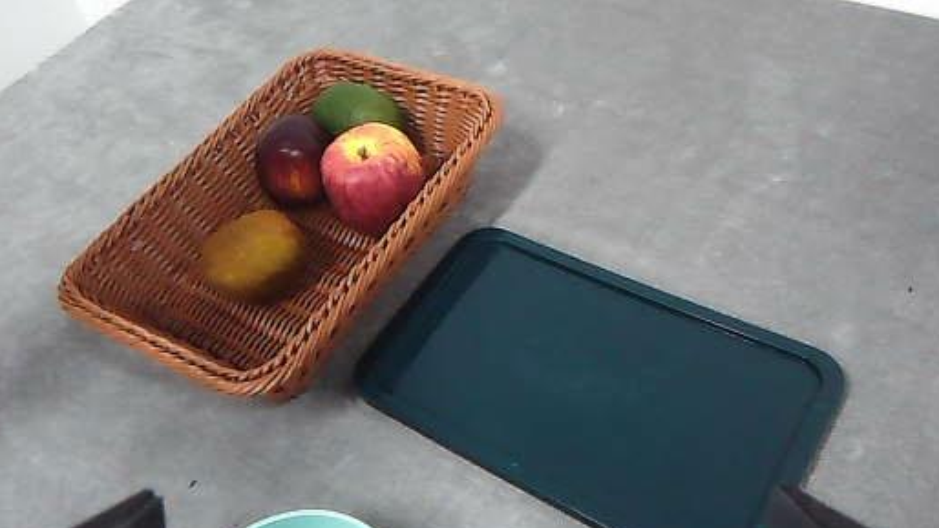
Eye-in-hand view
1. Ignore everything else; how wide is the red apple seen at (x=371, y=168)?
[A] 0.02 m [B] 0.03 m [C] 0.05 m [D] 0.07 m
[D] 0.07 m
